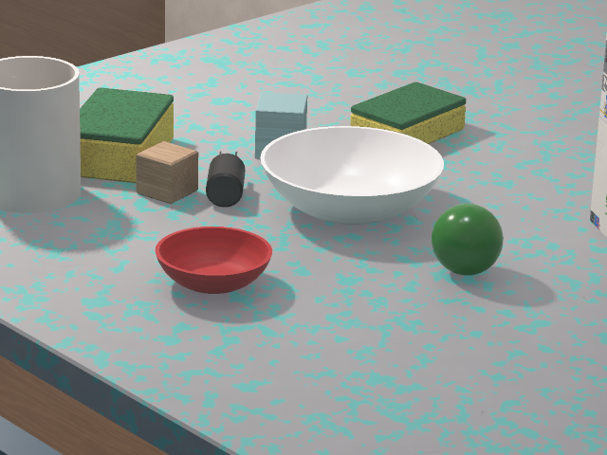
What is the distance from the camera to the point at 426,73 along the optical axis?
1996 millimetres

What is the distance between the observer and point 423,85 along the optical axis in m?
1.881

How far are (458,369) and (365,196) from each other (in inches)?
8.27

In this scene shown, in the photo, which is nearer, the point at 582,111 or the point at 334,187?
the point at 334,187

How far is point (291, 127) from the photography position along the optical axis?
5.843 ft

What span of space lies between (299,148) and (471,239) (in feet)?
0.736

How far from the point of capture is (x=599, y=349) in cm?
149.6

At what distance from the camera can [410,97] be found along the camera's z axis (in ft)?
6.083

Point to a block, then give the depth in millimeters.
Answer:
[278, 118], 1778 millimeters

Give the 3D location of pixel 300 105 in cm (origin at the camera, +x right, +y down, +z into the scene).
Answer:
(-0.3, -10.1, 179.0)

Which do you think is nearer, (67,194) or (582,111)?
(67,194)

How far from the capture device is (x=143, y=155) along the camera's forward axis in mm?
1703

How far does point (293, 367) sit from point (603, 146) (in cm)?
34.7

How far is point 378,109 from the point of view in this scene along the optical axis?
182.5 centimetres

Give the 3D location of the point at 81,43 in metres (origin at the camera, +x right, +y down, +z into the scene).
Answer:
(-0.464, -0.385, 4.501)

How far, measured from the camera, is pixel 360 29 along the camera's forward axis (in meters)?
2.104

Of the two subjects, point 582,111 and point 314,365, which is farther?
point 582,111

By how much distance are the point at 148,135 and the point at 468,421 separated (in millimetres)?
461

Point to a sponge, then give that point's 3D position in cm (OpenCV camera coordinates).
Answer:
[413, 112], at (9.2, -9.7, 182.1)
